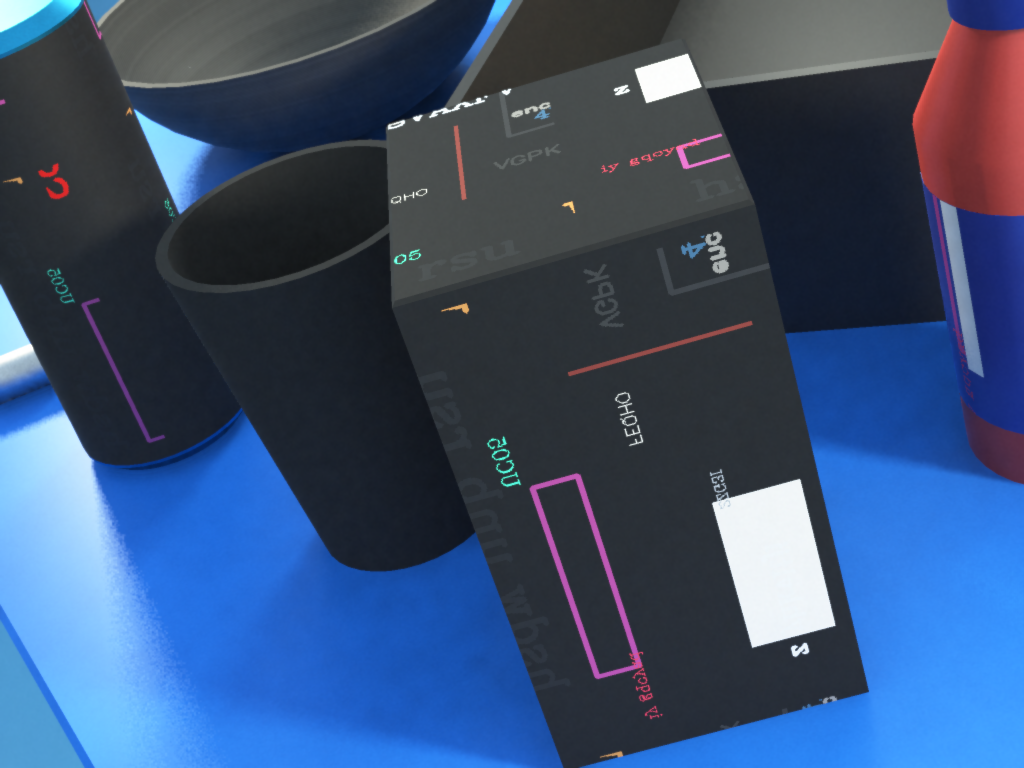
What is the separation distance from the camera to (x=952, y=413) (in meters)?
0.432

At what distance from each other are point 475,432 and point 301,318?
0.083m

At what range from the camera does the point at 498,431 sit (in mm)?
323

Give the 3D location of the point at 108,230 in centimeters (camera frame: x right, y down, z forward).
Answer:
(-10.7, -4.1, 47.3)

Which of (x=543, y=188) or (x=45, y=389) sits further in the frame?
(x=45, y=389)

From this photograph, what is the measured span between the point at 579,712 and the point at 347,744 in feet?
0.205

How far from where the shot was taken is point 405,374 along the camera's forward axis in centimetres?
41.0

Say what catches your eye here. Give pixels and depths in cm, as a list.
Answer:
- box [620,403]: 32.1 cm

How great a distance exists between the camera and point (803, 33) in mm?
628

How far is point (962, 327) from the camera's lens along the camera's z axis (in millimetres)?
391

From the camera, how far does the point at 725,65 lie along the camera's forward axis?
624 mm

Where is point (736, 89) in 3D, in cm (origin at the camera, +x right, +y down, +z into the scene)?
(5.6, -7.3, 44.1)

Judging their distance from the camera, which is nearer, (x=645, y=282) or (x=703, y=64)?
(x=645, y=282)

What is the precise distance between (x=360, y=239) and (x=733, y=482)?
151 mm

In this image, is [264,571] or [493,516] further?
[264,571]

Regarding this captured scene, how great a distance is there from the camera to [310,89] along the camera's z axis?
614mm

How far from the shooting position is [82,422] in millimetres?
507
